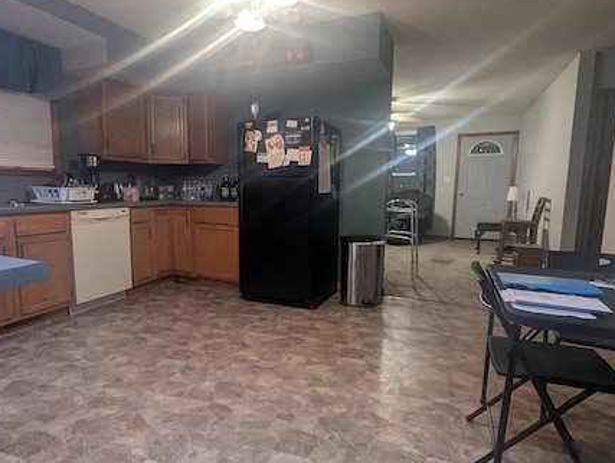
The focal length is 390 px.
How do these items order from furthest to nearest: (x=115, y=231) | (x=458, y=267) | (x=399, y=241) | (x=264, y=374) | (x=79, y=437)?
(x=399, y=241)
(x=458, y=267)
(x=115, y=231)
(x=264, y=374)
(x=79, y=437)

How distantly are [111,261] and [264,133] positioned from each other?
175 cm

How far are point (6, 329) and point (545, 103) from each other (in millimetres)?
6686

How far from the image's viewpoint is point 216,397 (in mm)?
1948

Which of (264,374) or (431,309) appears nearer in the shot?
(264,374)

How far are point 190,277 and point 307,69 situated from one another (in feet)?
7.78

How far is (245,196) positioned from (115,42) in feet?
5.63

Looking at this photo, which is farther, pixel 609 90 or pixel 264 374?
pixel 609 90

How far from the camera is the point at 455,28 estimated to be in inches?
140

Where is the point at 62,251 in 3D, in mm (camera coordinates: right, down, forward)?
(-1938, 161, 2869)

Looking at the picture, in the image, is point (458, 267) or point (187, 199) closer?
point (187, 199)

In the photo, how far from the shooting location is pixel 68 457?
4.76 feet

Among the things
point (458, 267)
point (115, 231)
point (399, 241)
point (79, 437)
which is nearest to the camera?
point (79, 437)

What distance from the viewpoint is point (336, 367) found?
2360 mm

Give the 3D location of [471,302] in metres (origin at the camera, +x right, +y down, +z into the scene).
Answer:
(1.48, 0.66, 3.81)

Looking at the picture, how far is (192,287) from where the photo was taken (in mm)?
3983

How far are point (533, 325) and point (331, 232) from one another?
2.68m

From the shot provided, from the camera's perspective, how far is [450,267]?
17.6ft

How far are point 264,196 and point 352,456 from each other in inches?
87.8

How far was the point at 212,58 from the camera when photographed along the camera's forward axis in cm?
367

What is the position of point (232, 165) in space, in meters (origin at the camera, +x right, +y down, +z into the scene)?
(-0.89, -0.76, 4.46)

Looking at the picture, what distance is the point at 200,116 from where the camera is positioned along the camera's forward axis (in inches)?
163

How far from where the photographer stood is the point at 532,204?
610cm
